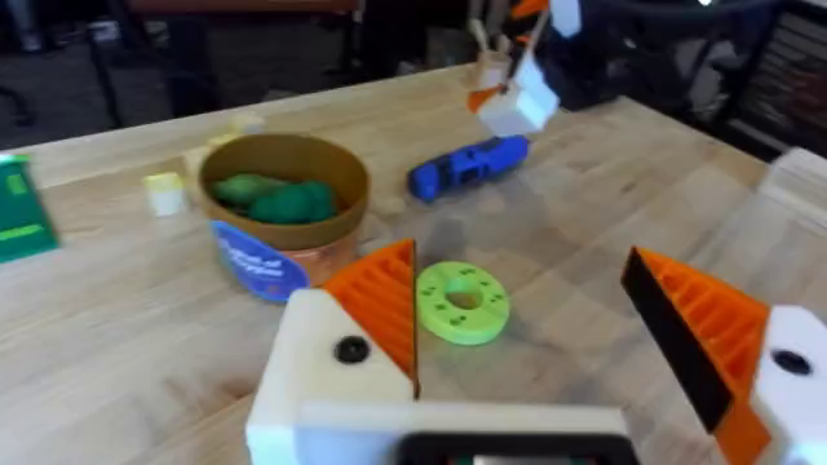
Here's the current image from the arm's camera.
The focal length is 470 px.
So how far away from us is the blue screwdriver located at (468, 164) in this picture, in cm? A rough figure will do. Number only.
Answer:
58
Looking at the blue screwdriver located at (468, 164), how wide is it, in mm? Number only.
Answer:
49
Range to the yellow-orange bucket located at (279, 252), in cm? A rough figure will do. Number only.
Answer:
36
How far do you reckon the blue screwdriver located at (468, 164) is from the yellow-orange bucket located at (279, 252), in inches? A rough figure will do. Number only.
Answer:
12
